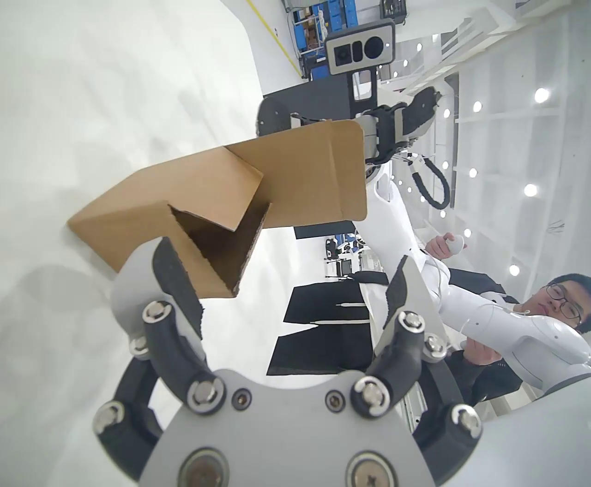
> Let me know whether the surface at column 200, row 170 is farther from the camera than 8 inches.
No.
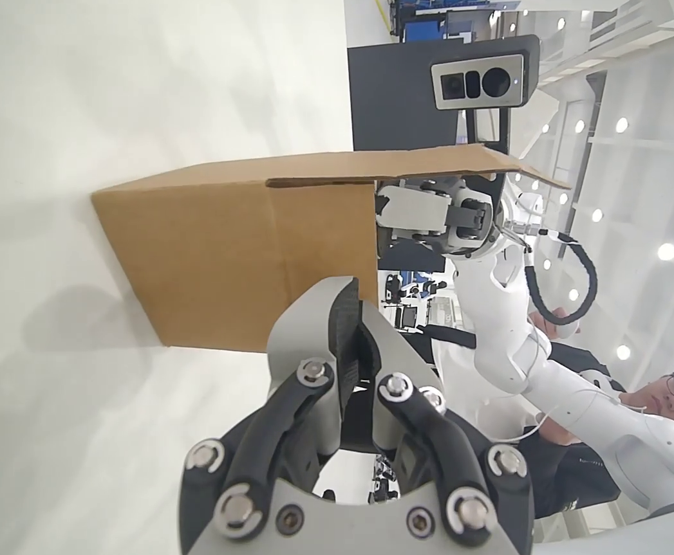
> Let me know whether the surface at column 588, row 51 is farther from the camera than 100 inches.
Yes.
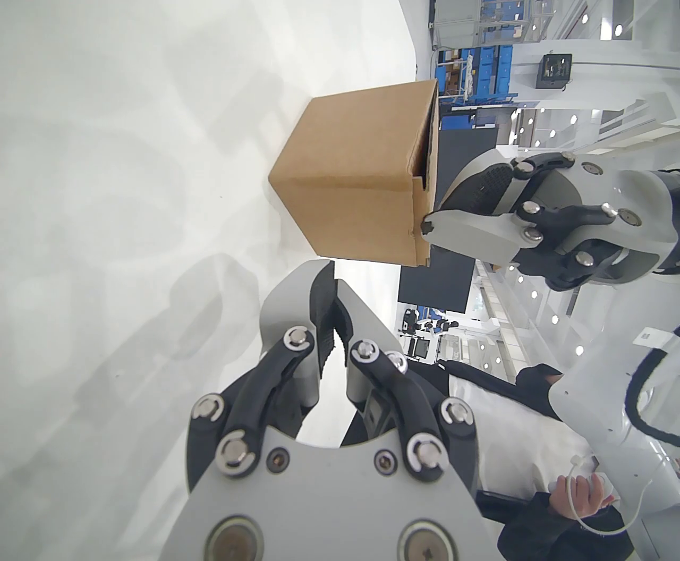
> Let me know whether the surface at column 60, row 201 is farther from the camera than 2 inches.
Yes.
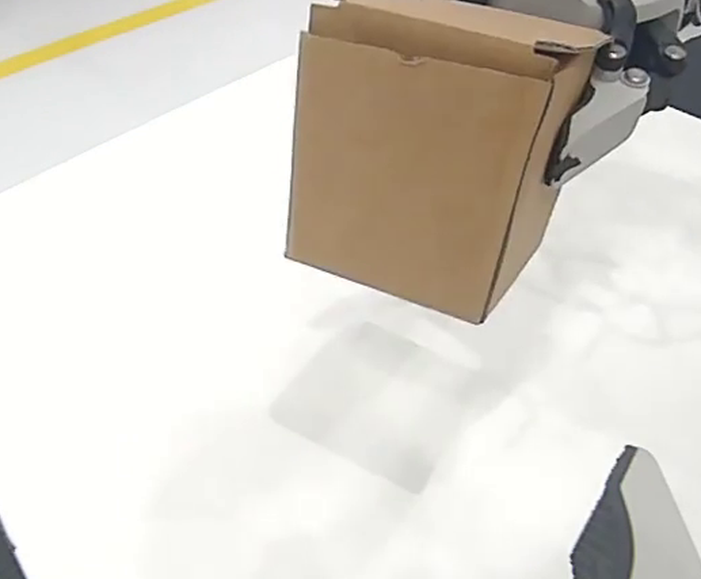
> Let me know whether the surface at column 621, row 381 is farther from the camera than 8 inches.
Yes.
